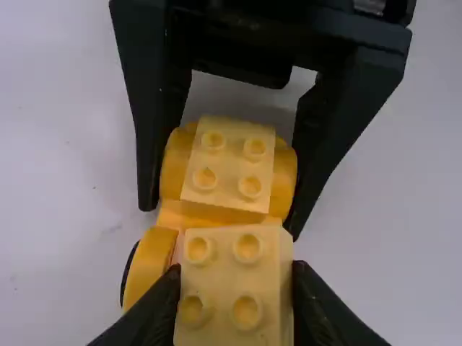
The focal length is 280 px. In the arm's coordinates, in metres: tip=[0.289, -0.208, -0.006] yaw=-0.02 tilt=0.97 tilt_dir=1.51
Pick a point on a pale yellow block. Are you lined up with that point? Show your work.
Pale yellow block: at (232, 158)
Going straight down, the gripper lands at: (238, 277)
Gap right in the picture: about -0.003 m
Gap up in the picture: about 0.043 m
Picture right, in the arm's axes = (cos(yaw), sin(yaw)) = (cos(-0.02), sin(-0.02)) = (1.000, -0.020)
Picture up, in the arm's axes = (-sin(yaw), cos(yaw)) = (0.020, 1.000)
Move = gap right * picture right + gap up * picture up = -0.003 * (1.000, -0.020) + 0.043 * (0.020, 1.000) = (-0.002, 0.043) m
Target = tip + move = (0.289, -0.208) + (-0.002, 0.043) = (0.287, -0.165) m
Distance to move = sqrt((-0.002)^2 + 0.043^2) = 0.043 m
Lined up (within 0.02 m)? 0.043 >= 0.02, so no
